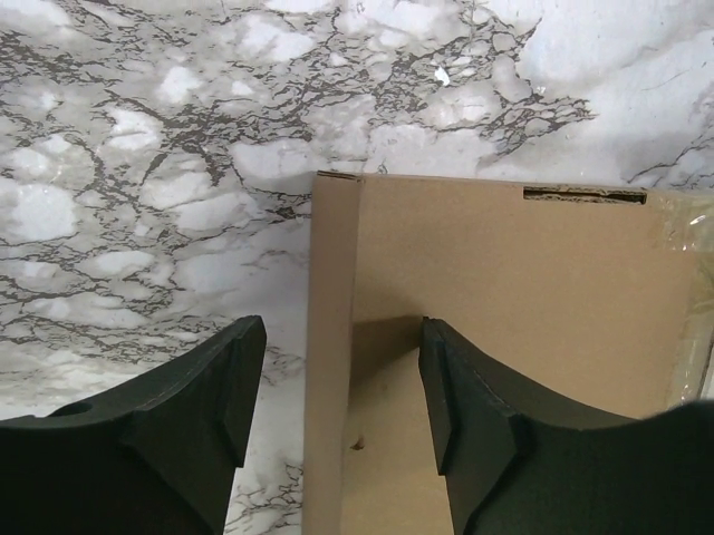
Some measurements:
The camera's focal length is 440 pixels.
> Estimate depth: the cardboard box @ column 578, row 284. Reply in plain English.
The range from the camera to the cardboard box @ column 578, row 284 is 170 millimeters.
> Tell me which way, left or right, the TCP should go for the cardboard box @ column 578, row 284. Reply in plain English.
With respect to the fingers, the cardboard box @ column 578, row 284 is located on the right.
